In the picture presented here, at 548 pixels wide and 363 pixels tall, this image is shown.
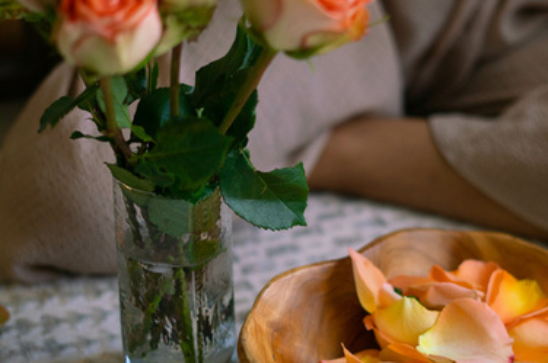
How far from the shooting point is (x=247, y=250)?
0.98 metres

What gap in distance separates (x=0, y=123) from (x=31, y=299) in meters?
0.55

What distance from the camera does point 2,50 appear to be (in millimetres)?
1438

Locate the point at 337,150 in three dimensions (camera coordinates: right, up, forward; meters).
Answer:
(0.08, 0.04, 1.06)

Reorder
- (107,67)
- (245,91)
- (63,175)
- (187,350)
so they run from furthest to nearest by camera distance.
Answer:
1. (63,175)
2. (187,350)
3. (245,91)
4. (107,67)

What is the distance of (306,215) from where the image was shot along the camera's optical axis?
40.5 inches

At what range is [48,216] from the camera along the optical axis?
88cm

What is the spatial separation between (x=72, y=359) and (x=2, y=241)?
0.55 feet

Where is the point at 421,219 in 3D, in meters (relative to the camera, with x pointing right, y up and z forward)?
(0.17, -0.04, 1.03)

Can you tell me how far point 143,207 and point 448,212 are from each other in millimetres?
501

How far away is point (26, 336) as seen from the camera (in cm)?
84

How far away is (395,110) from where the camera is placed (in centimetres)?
113

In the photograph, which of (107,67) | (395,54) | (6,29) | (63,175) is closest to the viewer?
(107,67)

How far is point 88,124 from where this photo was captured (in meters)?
0.88

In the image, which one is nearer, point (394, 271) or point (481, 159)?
point (394, 271)

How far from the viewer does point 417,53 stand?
114 centimetres

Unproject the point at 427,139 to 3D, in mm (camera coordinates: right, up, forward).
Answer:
(182, 50, 1034)

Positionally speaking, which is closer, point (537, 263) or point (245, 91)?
point (245, 91)

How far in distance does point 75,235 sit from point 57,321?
9 centimetres

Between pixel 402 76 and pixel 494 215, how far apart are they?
0.27 metres

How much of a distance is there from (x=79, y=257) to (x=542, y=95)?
0.56m

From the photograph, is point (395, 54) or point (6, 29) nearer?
point (395, 54)

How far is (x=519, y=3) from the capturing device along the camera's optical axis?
1.10 meters
